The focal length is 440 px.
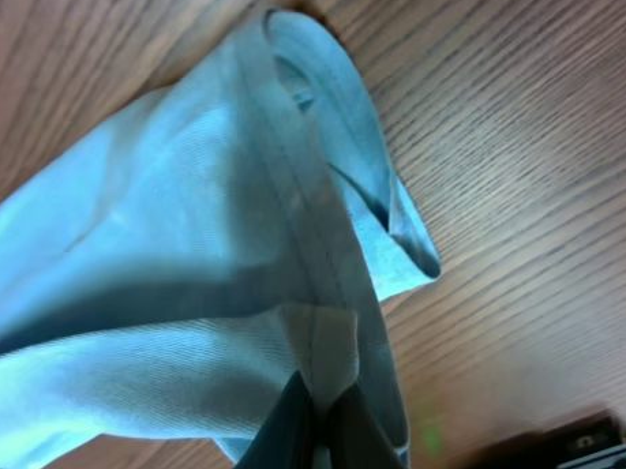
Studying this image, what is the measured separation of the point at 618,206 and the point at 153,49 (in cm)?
20.7

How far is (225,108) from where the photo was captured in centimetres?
15.2

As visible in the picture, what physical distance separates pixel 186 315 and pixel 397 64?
0.440 ft

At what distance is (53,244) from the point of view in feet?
0.667

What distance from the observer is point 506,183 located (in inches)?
7.50

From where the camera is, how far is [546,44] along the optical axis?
0.154 meters

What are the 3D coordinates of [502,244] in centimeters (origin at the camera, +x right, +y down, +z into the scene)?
(9.2, 0.5, 21.2)

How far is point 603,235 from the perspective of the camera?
20.7 cm

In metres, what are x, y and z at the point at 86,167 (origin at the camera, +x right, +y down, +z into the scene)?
(-0.094, -0.028, 0.185)

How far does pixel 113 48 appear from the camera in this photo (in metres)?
0.160

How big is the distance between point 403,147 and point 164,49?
0.322ft

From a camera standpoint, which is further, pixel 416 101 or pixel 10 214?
pixel 10 214

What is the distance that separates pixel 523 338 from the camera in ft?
0.841

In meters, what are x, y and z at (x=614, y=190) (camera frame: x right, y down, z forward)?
(0.133, -0.020, 0.191)

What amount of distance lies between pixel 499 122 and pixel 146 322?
17.5 centimetres

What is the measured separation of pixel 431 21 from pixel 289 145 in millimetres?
65

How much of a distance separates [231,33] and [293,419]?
132 mm

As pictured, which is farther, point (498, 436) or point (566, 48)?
point (498, 436)

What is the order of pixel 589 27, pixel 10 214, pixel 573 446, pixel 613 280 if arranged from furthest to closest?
pixel 573 446 → pixel 613 280 → pixel 10 214 → pixel 589 27

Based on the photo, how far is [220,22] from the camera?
0.503ft

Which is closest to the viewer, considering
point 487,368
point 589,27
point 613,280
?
point 589,27

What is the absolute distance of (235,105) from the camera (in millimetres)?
151
